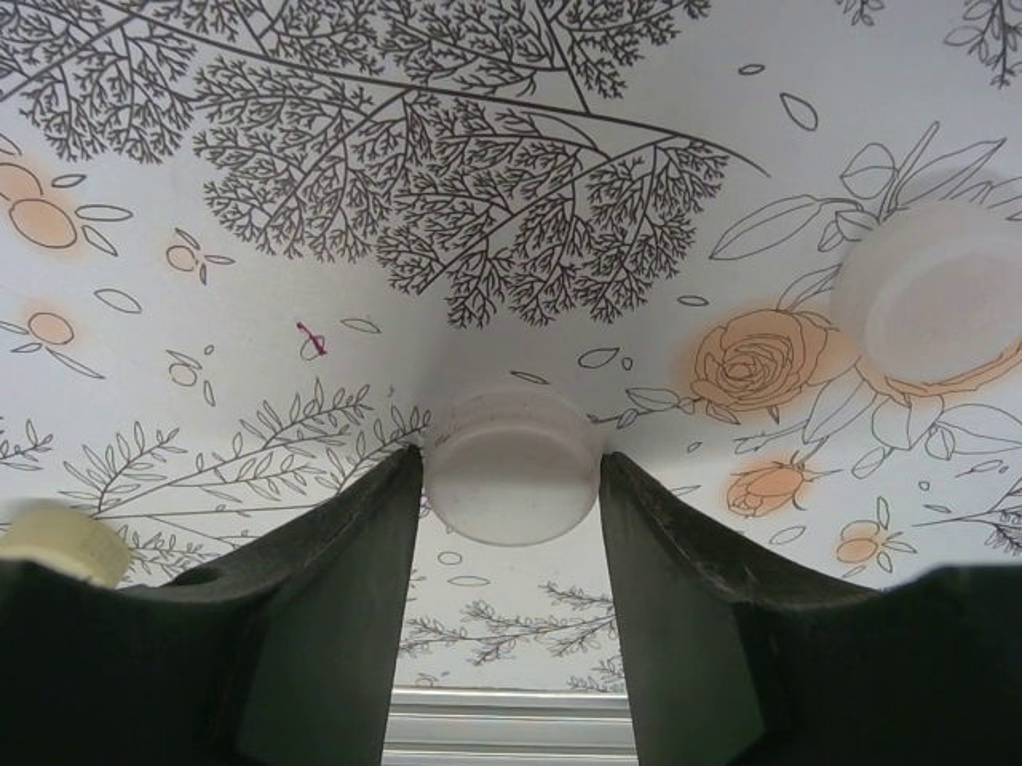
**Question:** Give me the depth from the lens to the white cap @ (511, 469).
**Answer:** Roughly 5.3 inches from the viewpoint.

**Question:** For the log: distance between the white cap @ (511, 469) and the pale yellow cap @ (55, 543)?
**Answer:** Estimated: 4.7 inches.

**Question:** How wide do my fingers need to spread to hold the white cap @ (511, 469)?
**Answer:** Somewhere near 1.5 inches.

